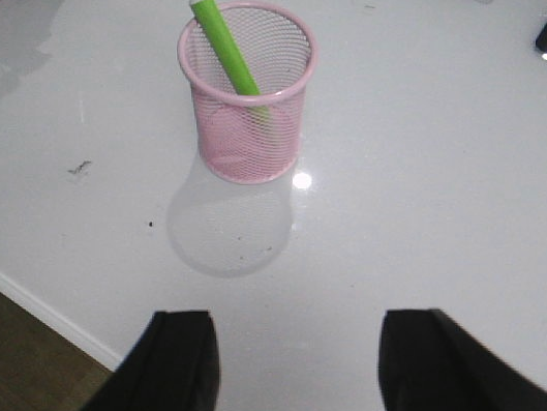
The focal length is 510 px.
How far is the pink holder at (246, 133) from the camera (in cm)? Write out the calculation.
Physical size ≈ 12.5 cm
Opposite edges: (235, 2), (276, 177)
Apparent size = √((276 - 235)² + (177 - 2)²) = 180 px
Distance from the camera = focal length · physical size / apparent size = 510 · 12.5 / 180 = 35.4 cm
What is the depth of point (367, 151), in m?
0.41
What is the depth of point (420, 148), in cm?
42.0
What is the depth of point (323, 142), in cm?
41.6
